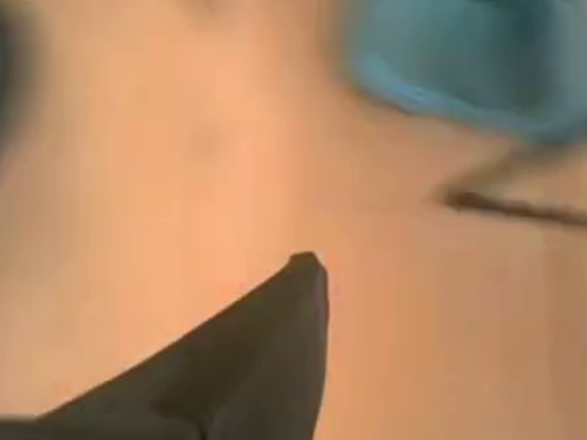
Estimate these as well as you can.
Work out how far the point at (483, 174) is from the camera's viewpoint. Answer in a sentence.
The point at (483, 174) sits about 17.7 inches away.
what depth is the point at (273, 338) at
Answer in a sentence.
That's 3.0 inches.
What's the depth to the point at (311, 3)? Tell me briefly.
Approximately 16.8 inches.
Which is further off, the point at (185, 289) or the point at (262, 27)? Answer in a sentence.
The point at (262, 27) is deeper.
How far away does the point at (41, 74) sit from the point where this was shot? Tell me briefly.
Approximately 13.8 inches.
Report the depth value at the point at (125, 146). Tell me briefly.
About 14.0 inches.
